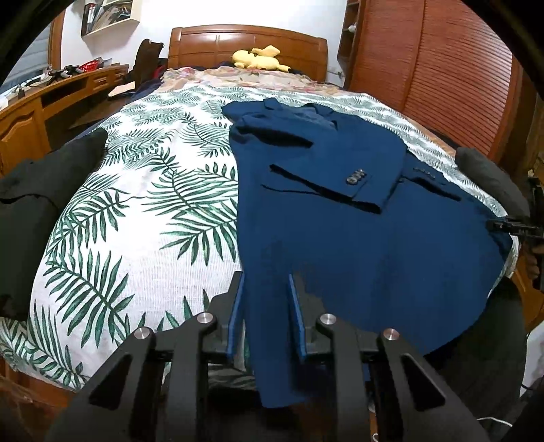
Q1. What is the depth value of the surface at (183, 68) in m?
A1. Roughly 1.129 metres from the viewpoint.

Q2. Distance from the blue jacket @ (340, 221) to the surface at (407, 83) in m?
A2. That's roughly 1.335 metres.

Q3. What's the depth of the surface at (300, 131) in this frame in m?
A3. That's 0.321 metres.

Q4. Looking at this photo, what's the depth of the surface at (266, 319) in m?
A4. Its depth is about 0.107 metres.

